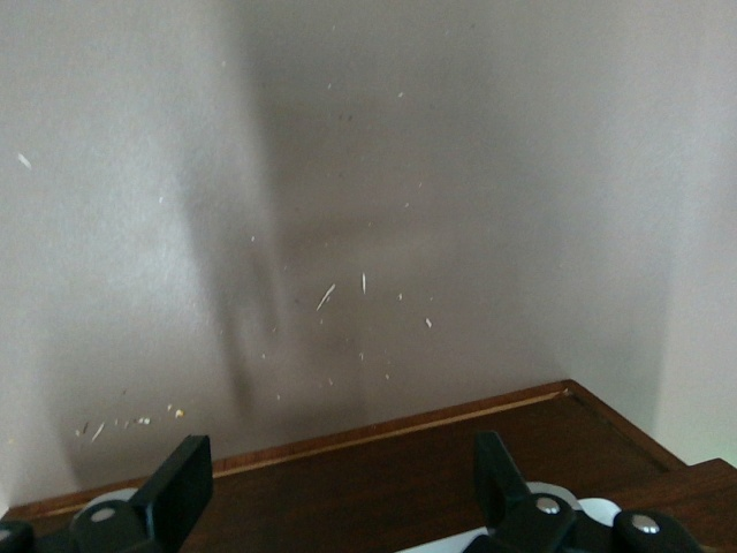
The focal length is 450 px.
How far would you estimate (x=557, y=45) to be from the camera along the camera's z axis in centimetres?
24.0

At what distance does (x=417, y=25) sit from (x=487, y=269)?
0.137 meters

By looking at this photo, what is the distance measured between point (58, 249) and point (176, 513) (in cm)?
15.1

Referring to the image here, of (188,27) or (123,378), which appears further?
(123,378)

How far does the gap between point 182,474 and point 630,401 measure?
0.317 m

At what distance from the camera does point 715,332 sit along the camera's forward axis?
327 mm

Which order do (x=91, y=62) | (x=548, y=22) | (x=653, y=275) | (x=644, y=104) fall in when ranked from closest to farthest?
(x=91, y=62), (x=548, y=22), (x=644, y=104), (x=653, y=275)

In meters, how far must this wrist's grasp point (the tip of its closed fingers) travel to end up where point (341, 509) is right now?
0.077

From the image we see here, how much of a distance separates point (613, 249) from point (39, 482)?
0.362 metres

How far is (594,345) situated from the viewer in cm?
30.4

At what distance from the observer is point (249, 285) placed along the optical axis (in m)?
0.237

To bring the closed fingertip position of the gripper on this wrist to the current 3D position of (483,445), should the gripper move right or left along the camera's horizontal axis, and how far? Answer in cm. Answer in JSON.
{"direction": "right", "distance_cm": 4.5}

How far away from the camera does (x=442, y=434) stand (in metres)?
0.270

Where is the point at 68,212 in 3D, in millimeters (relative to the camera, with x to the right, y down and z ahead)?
(-142, -32, 207)

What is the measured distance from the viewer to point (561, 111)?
251mm

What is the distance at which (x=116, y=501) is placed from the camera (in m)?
0.115

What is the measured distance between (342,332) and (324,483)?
8.2 cm

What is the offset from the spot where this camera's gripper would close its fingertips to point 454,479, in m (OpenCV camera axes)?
(0.054, 0.042, 0.070)

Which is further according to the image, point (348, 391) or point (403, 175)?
point (348, 391)

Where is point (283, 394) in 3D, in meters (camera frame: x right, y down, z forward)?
(-0.051, 0.066, 0.260)

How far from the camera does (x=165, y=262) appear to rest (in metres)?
0.224

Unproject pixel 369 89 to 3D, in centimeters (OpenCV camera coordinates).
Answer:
(-0.2, -9.7, 22.4)

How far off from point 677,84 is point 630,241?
0.095 meters

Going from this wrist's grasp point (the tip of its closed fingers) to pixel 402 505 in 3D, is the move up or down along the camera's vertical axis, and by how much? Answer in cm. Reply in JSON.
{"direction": "down", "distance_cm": 4.9}

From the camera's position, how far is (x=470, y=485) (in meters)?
0.229

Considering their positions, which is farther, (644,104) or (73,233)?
(644,104)

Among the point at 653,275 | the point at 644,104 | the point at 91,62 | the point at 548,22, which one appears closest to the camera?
the point at 91,62
